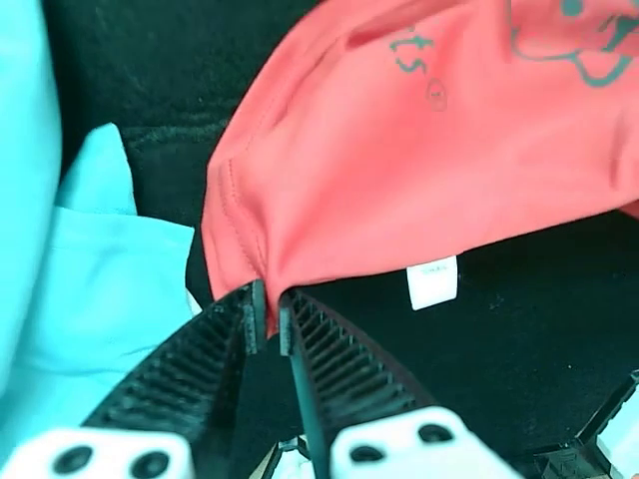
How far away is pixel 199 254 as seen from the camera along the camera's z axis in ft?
0.76

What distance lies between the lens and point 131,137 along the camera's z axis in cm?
22.6

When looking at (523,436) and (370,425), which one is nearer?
(370,425)

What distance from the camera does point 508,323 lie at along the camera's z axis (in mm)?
247

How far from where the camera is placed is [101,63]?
218mm

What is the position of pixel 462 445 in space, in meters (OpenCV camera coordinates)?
(0.024, 0.035, 0.075)

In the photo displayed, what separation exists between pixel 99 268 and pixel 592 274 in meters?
0.25

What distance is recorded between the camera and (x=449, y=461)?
0.07m

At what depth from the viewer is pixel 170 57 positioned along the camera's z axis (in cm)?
21.6

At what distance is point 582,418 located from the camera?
266 mm

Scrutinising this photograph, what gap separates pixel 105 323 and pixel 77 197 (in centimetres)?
6.2

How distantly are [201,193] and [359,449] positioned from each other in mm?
181

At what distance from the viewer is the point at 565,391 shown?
0.26 metres

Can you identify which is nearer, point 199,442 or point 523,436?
point 199,442

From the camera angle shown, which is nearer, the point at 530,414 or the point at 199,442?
the point at 199,442

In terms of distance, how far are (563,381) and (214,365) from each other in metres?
0.24

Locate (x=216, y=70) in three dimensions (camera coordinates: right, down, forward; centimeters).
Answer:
(-5.0, -8.0, 21.7)
